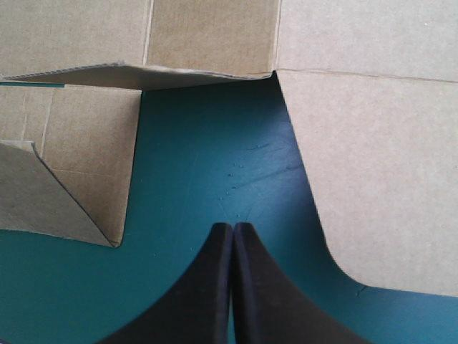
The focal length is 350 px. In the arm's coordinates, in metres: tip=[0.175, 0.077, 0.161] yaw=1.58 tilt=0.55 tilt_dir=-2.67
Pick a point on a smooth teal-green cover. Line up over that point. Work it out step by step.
Smooth teal-green cover: at (218, 159)
Where the gripper would land: (273, 227)
Error right in the image: about -0.036 m
Error up in the image: about 0.043 m
Image right, in the arm's axes = (cos(yaw), sin(yaw)) = (cos(1.58), sin(1.58)) = (-0.009, 1.000)
Image up, in the arm's axes = (-sin(yaw), cos(yaw)) = (-1.000, -0.009)
Move = error right * image right + error up * image up = -0.036 * (-0.009, 1.000) + 0.043 * (-1.000, -0.009) = (-0.043, -0.036) m
Goal = tip + move = (0.175, 0.077) + (-0.043, -0.036) = (0.132, 0.041) m
Distance to move = sqrt((-0.043)^2 + (-0.036)^2) = 0.056 m
Lined up to begin with (within 0.02 m)? 0.056 >= 0.02, so no
